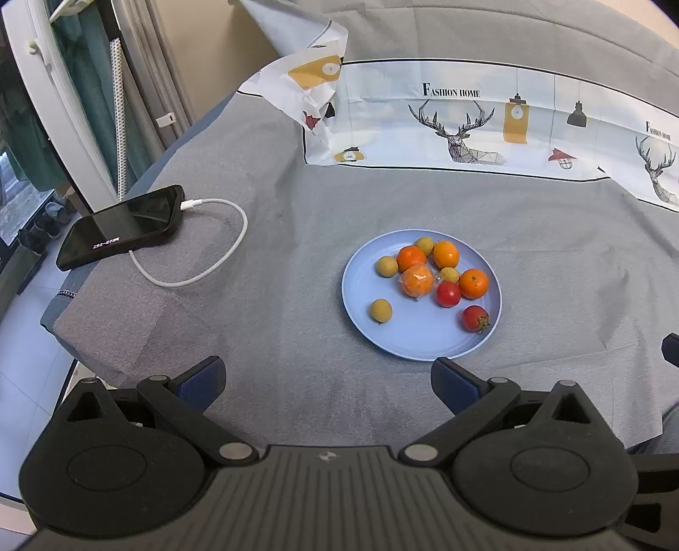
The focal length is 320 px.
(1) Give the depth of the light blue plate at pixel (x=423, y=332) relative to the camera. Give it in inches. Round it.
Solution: ~14 inches.
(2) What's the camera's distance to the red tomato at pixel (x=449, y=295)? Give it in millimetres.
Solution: ~349 millimetres.
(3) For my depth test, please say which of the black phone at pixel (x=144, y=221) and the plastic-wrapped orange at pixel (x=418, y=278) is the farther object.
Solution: The plastic-wrapped orange.
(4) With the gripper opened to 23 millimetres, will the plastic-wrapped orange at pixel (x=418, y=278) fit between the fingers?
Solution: No.
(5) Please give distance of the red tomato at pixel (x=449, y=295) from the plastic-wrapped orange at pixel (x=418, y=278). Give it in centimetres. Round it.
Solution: ~4 centimetres.
